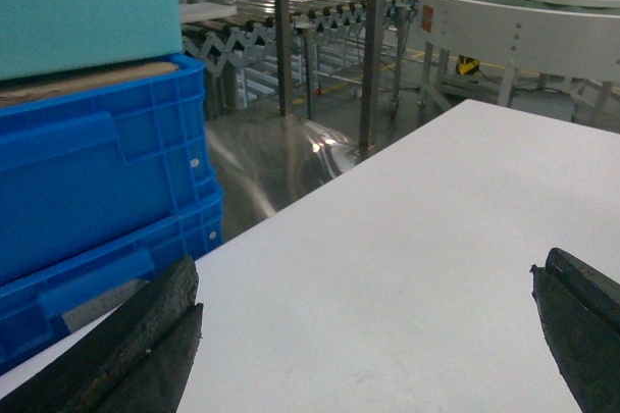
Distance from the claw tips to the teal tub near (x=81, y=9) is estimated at 43.6 cm.
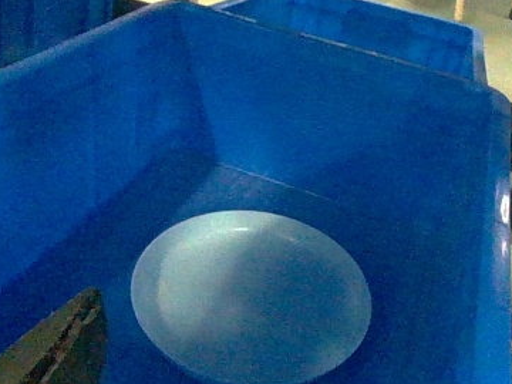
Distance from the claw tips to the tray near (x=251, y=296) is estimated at 37.0 cm.
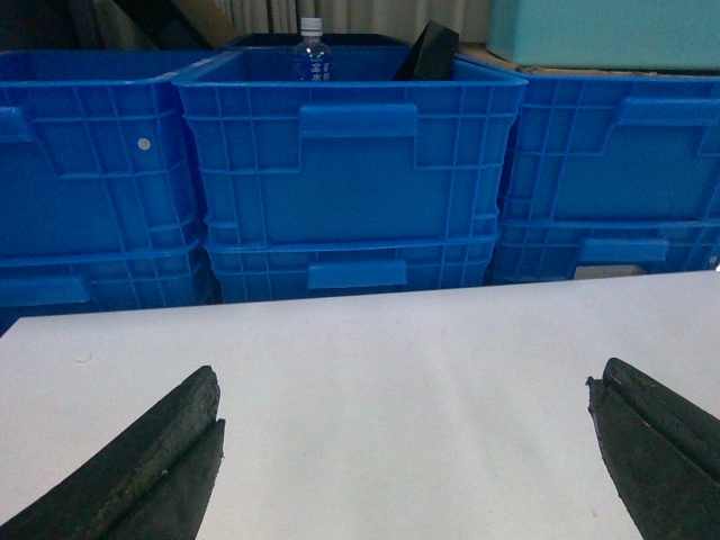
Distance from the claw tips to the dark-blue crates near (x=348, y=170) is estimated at 35.4 cm.
